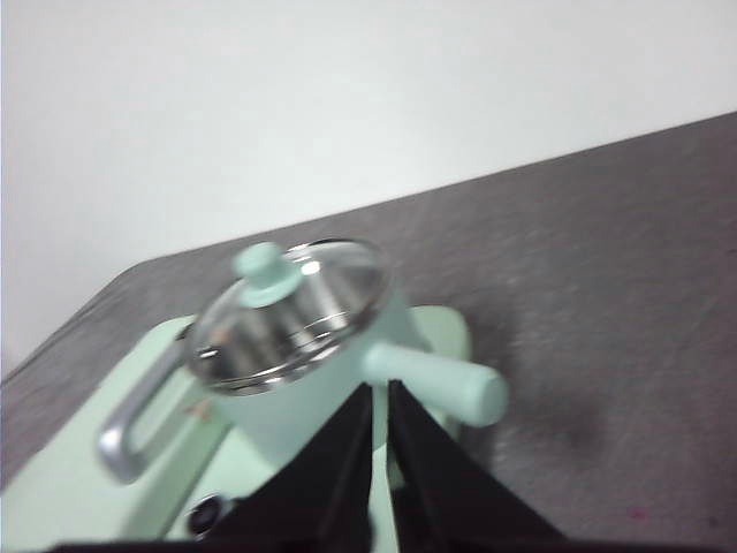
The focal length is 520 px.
quick one: does the lid have to move left or right to line up with the gripper?
right
Should the robot move its gripper left or right to get away from the smooth green knob?
right
